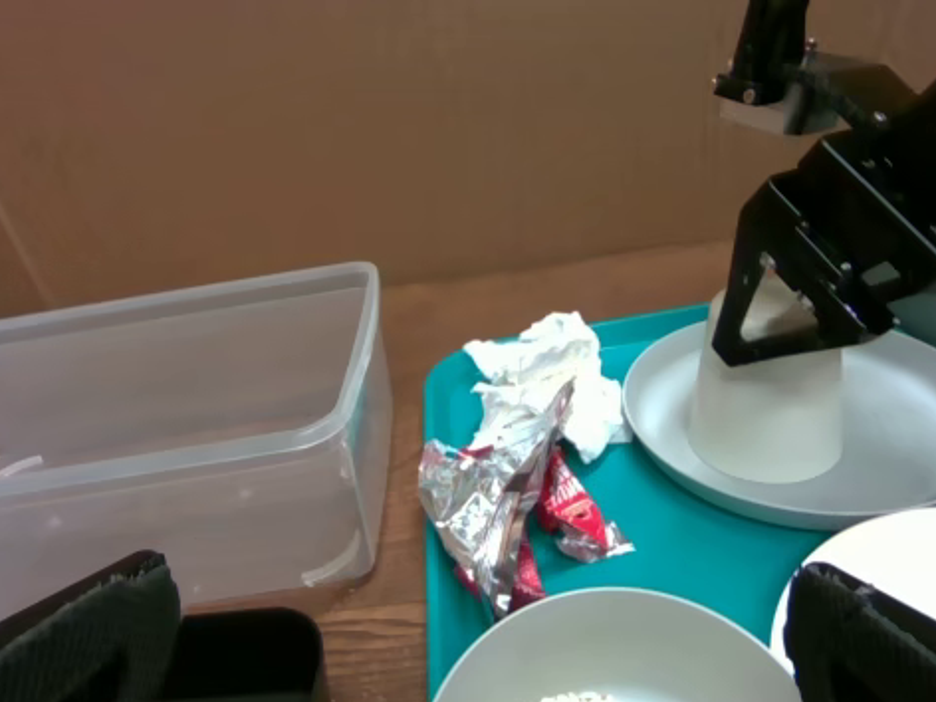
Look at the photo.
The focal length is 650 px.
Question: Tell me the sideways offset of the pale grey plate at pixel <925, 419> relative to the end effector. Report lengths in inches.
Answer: Roughly 9.4 in right for the pale grey plate at pixel <925, 419>.

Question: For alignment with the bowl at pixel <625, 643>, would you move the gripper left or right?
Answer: The bowl at pixel <625, 643>? right.

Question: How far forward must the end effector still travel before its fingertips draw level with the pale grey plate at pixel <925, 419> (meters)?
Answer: 0.225 m forward.

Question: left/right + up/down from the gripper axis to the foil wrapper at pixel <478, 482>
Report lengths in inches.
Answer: The in-plane displacement from the gripper axis to the foil wrapper at pixel <478, 482> amounts to 0.1 in left and 4.2 in down.

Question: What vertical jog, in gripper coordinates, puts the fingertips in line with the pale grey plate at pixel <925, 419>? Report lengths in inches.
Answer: In the tool frame, the vertical correction needed to align with the pale grey plate at pixel <925, 419> is 4.3 in down.

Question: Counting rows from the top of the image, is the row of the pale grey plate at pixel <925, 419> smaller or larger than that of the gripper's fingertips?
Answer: The row number is smaller for the pale grey plate at pixel <925, 419>.

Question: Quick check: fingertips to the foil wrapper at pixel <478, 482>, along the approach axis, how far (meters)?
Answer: The foil wrapper at pixel <478, 482>: 0.168 m.

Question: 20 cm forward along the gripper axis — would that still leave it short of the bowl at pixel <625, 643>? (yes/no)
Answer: No.

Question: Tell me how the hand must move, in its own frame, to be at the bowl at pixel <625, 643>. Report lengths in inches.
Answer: The hand-frame displacement from the fingertips to the bowl at pixel <625, 643> is 2.0 in right, 4.7 in down and 3.5 in forward.

